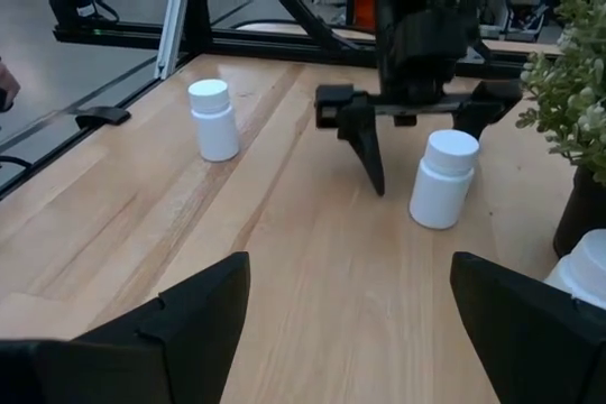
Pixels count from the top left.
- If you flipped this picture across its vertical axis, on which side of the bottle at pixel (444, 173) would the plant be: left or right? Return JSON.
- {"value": "left"}
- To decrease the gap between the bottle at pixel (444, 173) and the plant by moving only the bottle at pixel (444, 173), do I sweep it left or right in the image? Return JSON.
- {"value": "right"}
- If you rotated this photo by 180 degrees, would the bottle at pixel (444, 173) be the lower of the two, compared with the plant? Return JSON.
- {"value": "no"}
